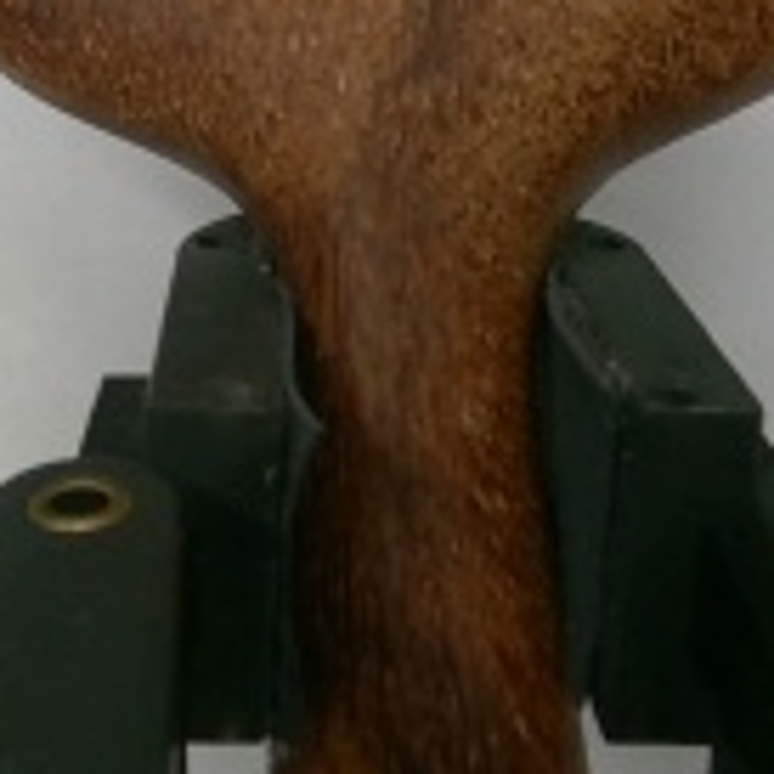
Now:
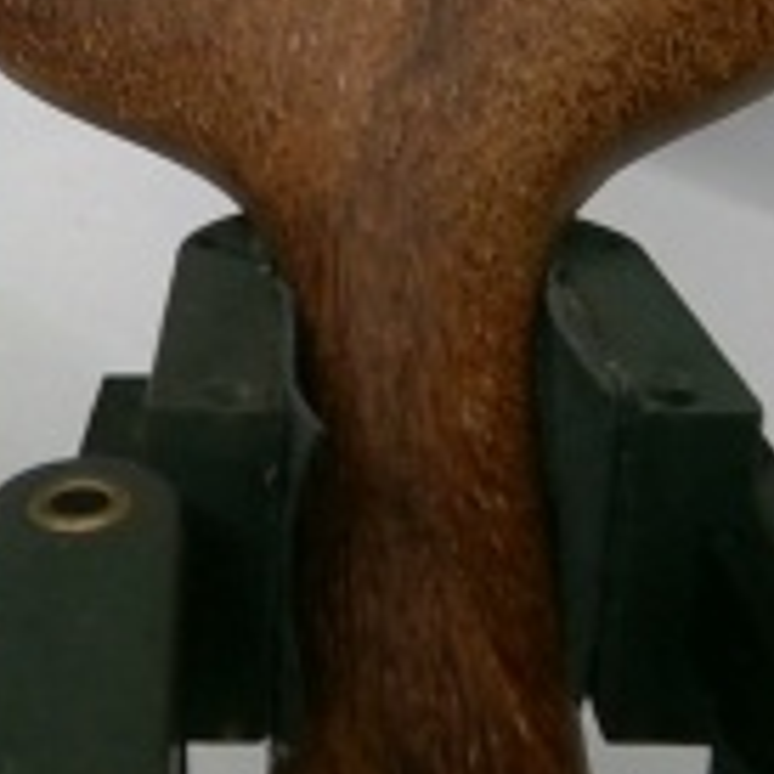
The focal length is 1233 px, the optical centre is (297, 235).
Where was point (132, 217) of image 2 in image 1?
out of view
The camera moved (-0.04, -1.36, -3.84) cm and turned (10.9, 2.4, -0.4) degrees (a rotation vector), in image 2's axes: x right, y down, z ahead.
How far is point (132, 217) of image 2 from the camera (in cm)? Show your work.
Match in image 1: out of view, so can't triangulate
Estimated depth: about 26.5 cm
